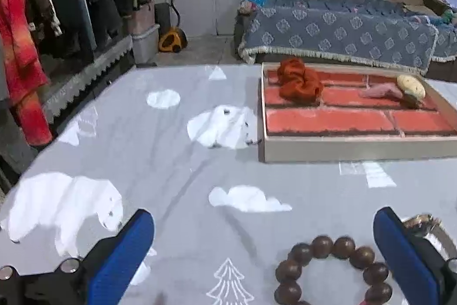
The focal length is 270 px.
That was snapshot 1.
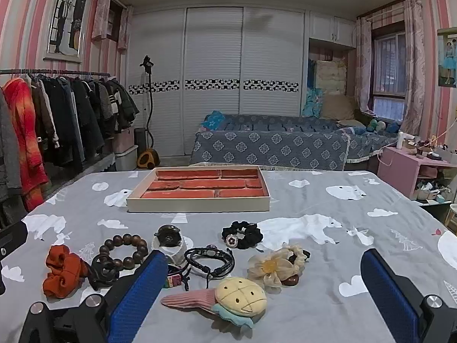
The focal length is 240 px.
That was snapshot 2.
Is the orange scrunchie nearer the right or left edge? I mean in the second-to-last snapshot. right
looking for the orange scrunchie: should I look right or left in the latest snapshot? left
